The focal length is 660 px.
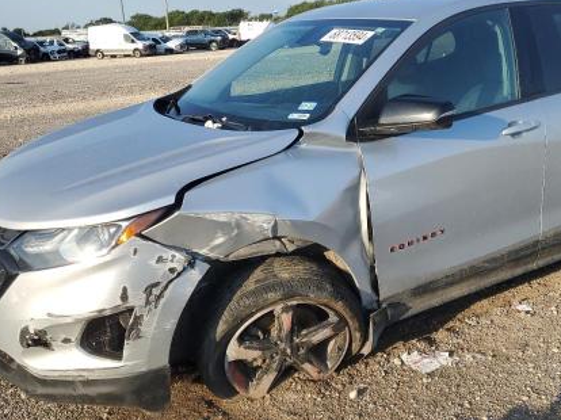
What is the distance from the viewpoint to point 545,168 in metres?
3.43

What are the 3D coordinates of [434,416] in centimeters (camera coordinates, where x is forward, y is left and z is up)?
(294, -69, -93)

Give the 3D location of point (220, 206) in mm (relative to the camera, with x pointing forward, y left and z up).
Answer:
(2693, 240, 14)

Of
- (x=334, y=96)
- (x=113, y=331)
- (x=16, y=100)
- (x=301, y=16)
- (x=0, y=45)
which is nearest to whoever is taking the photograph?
(x=113, y=331)

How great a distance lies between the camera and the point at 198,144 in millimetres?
3021

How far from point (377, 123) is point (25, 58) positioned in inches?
1705

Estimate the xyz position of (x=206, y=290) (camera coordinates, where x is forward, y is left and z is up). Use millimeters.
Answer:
(2851, 310, -342)

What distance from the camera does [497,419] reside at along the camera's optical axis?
9.45 ft

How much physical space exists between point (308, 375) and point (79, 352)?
3.58ft

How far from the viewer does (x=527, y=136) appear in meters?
3.33

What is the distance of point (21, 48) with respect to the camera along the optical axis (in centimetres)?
4206

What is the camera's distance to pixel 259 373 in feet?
9.98

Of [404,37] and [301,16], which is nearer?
[404,37]

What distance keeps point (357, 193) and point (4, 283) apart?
147cm

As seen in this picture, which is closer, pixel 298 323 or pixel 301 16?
pixel 298 323

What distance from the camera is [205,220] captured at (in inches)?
105

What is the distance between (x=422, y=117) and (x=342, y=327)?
102 cm

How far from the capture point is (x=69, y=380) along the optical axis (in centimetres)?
265

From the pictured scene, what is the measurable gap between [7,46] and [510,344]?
144ft

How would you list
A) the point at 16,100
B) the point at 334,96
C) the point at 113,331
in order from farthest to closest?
the point at 16,100 → the point at 334,96 → the point at 113,331

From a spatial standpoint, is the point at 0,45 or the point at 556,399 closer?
the point at 556,399

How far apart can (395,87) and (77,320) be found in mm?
1726

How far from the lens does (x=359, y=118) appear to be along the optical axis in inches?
117
